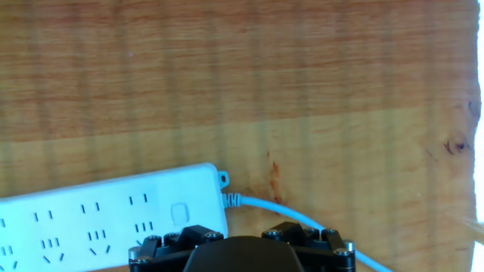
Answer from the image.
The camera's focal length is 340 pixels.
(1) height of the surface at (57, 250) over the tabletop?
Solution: approx. 2.9cm
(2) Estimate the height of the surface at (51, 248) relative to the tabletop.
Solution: approx. 2.9cm
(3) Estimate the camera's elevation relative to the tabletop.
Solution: approx. 31.9cm
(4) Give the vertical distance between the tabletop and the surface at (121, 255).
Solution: approx. 2.9cm
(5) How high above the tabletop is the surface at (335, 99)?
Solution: approx. 0.0cm
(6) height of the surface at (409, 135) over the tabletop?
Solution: approx. 0.0cm
